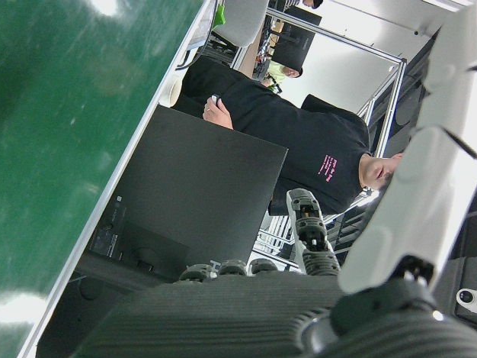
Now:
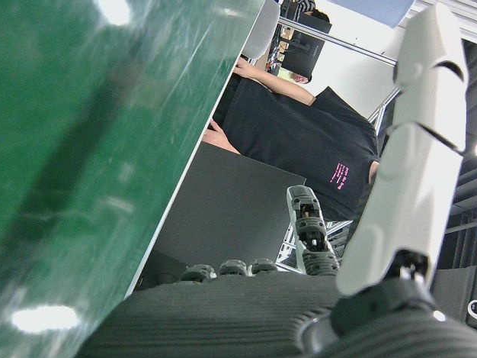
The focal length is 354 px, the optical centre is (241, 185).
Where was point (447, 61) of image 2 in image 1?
moved
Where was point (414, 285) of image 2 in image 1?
on the gripper
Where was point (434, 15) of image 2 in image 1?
moved
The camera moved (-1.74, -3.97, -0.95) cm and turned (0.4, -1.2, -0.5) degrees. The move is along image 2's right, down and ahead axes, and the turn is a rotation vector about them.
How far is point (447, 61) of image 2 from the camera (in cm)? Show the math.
Same point in image 1: it moved, so can't triangulate
Depth by eye ≈ 8.1 cm
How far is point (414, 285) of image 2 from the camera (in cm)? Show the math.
Same point in image 1: it moves with the camera, so can't triangulate
Depth by eye ≈ 6.6 cm
